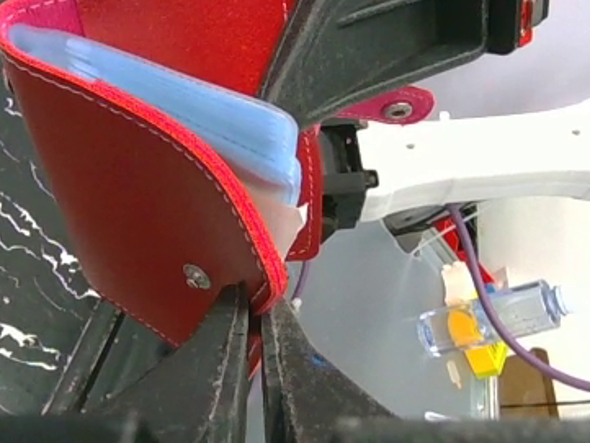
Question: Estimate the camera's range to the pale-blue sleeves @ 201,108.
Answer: approx. 13.6 cm

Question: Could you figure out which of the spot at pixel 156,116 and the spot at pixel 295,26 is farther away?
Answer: the spot at pixel 295,26

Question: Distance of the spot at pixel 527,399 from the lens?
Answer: approx. 249.8 cm

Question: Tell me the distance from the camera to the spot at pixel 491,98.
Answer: approx. 73.5 cm

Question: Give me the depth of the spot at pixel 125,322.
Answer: approx. 43.5 cm

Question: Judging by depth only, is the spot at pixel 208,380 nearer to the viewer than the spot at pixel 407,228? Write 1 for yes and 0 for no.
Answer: 1

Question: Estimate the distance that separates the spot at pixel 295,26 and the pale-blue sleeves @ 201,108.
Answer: approx. 4.7 cm

